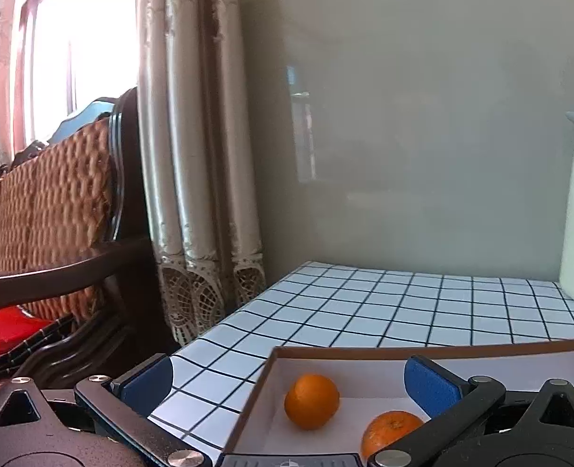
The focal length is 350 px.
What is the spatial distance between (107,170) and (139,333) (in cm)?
35.0

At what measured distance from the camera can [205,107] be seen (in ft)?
1.929

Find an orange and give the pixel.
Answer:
[311,399]

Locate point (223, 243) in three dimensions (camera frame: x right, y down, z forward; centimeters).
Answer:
(-11.6, 1.7, 64.4)

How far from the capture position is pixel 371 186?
0.585 m

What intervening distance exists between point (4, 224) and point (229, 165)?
1.137m

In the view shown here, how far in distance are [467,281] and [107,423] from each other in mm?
526

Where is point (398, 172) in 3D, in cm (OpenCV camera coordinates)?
(18.3, -10.3, 55.8)

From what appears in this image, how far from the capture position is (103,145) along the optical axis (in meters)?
0.688

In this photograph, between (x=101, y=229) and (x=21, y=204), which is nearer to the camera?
(x=101, y=229)

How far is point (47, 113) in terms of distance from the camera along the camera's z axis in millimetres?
1304

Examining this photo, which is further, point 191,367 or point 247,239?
point 247,239

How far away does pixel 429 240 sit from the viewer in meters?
0.552

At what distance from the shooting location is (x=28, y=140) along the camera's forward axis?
4.693 feet

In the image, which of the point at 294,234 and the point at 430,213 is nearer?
the point at 430,213

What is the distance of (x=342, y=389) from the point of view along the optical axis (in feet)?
0.834

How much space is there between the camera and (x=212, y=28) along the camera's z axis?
565 millimetres

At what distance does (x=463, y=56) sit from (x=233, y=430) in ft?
1.922
